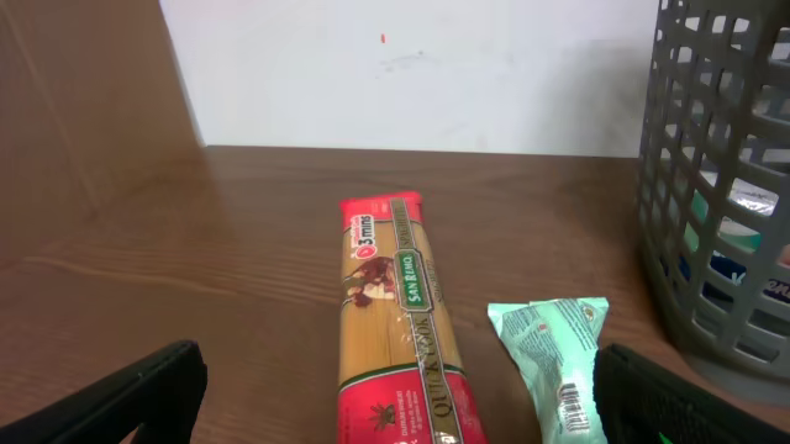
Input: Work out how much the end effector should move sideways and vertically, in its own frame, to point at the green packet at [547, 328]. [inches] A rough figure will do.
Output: 4 right / 4 down
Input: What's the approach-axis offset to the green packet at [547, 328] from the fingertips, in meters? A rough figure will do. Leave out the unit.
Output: 0.13
